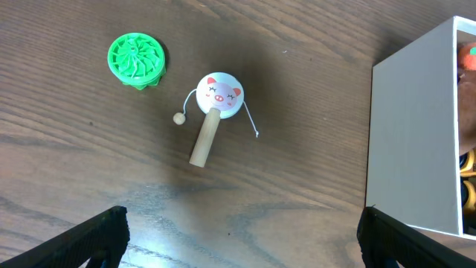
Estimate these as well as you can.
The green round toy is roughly 5cm across.
